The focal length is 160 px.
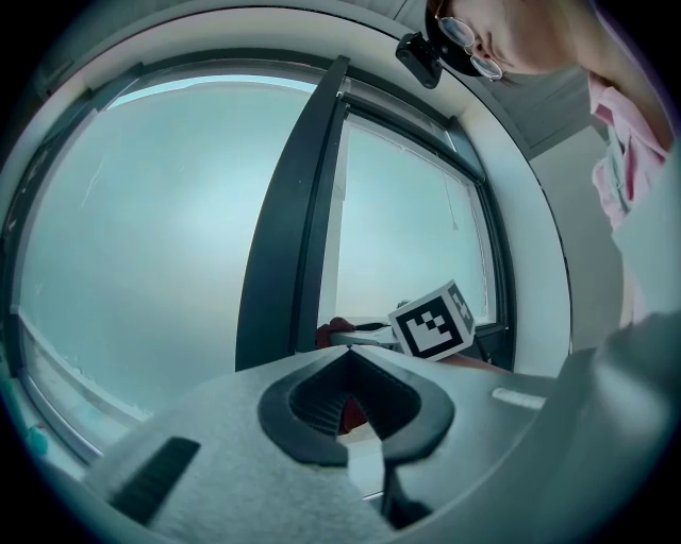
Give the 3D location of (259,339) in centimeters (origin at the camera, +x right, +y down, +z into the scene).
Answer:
(-12.0, 9.9, 20.0)

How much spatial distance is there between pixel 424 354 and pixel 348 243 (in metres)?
0.312

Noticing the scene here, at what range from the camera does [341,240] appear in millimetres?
399

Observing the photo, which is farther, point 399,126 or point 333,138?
point 399,126

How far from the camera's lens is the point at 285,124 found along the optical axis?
16.03 inches

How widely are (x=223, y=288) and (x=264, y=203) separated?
200mm

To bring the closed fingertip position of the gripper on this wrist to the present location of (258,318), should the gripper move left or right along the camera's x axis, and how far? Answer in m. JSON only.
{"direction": "left", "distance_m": 0.129}

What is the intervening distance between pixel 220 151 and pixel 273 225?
0.368 metres

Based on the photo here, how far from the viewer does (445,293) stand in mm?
139

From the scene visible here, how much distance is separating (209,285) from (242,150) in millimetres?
377

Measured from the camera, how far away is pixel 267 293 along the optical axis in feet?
0.709

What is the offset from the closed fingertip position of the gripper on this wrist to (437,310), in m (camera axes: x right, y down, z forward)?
(0.081, -0.014, 0.029)

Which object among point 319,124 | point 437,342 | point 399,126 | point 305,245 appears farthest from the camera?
point 399,126

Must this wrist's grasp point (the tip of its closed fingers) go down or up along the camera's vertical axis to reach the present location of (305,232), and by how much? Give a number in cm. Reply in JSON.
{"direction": "up", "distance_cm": 12.0}

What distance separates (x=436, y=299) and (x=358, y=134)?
65.6cm

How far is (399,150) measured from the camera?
1.854ft

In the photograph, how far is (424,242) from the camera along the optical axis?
496 millimetres

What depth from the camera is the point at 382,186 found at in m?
0.484

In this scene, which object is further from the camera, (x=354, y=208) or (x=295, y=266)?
(x=354, y=208)

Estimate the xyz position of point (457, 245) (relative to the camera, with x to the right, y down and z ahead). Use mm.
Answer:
(451, -94, 565)

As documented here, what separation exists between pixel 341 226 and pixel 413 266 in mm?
244

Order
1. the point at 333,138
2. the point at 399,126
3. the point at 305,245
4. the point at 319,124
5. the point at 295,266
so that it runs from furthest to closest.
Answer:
the point at 399,126 > the point at 333,138 > the point at 319,124 > the point at 305,245 > the point at 295,266

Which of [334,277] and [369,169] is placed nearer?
[334,277]

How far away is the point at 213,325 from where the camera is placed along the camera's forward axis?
269 millimetres

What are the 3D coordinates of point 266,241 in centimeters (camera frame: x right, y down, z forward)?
(-11.8, -4.2, 22.8)

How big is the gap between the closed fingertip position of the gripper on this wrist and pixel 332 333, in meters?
0.143

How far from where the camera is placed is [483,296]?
0.590 metres
